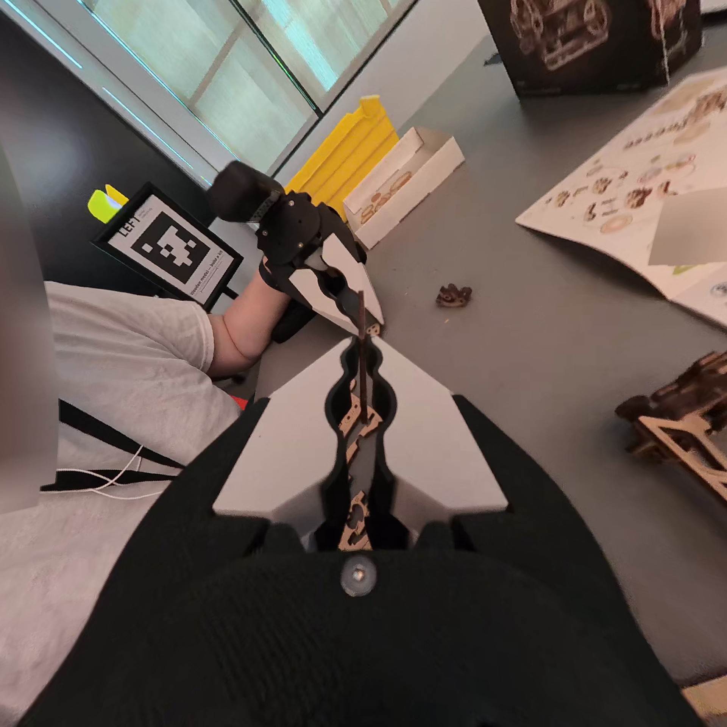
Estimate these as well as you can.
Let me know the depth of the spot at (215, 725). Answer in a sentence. As far as I can tell, the spot at (215, 725) is 37 millimeters from the camera.
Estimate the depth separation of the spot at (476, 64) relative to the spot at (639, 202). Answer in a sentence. The spot at (476, 64) is farther from the camera than the spot at (639, 202) by 378 millimeters.
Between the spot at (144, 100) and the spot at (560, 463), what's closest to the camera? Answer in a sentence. Between the spot at (144, 100) and the spot at (560, 463), the one more in the foreground is the spot at (560, 463).
